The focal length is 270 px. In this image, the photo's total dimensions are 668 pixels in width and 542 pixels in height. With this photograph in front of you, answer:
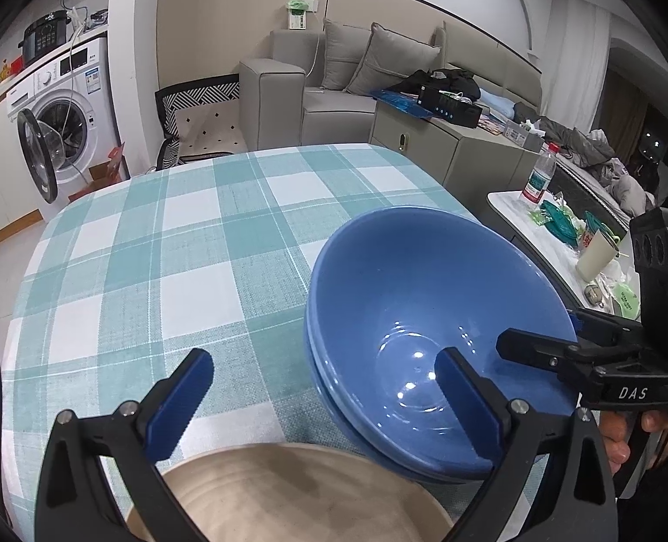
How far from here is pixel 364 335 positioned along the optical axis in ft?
0.557

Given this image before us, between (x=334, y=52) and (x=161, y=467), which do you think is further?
(x=334, y=52)

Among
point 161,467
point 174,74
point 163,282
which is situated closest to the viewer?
point 161,467

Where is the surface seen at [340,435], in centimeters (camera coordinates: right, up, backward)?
(0.5, -11.5, -16.3)

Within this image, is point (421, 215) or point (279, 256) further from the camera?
point (279, 256)

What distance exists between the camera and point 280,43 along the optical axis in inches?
43.60

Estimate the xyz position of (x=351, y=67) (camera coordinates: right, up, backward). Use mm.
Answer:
(107, 1133, -1178)

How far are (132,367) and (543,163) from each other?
3.052 feet

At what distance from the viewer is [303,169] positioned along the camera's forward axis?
39.5 cm

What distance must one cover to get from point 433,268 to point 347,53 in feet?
4.932

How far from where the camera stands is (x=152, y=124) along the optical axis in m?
1.018

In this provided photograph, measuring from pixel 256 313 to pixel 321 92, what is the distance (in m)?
1.378

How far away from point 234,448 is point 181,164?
150.1 cm

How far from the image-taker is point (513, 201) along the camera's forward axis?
659mm

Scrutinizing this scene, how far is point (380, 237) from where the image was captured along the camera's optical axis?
0.168m

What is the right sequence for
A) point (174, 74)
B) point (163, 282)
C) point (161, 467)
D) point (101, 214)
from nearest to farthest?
point (161, 467), point (163, 282), point (101, 214), point (174, 74)

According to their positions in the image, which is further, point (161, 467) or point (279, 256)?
point (279, 256)

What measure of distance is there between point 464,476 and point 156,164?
153.5cm

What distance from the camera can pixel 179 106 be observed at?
4.014 ft

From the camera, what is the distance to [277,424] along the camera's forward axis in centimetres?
16.3

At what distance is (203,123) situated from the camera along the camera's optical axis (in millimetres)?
1392

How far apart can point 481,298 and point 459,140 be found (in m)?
0.571

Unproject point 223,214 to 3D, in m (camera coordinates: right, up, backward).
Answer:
(-0.134, 0.069, -0.303)
